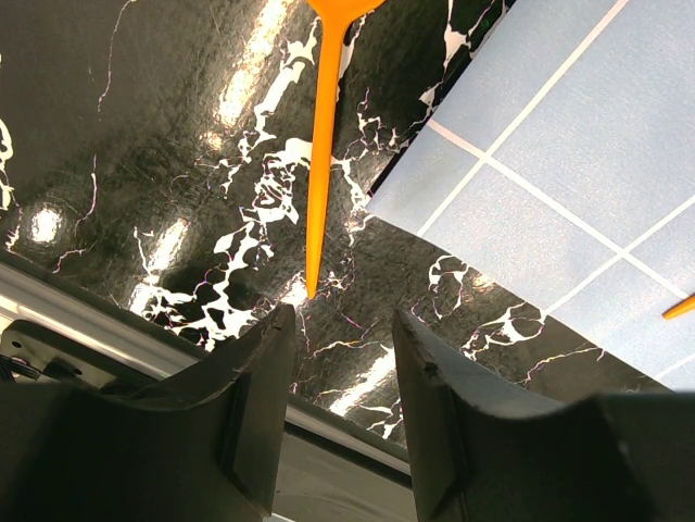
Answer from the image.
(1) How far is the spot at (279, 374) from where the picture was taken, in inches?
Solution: Seen from the camera, the spot at (279, 374) lies at a depth of 4.8 in.
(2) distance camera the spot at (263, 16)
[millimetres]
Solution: The camera is separated from the spot at (263, 16) by 154 mm.
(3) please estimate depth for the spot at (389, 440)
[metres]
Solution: The depth of the spot at (389, 440) is 0.307 m.
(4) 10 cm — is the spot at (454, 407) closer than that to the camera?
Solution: Yes
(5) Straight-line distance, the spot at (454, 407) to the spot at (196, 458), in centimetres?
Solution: The direct distance between the spot at (454, 407) and the spot at (196, 458) works out to 4.2 cm.
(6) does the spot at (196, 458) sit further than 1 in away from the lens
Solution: Yes
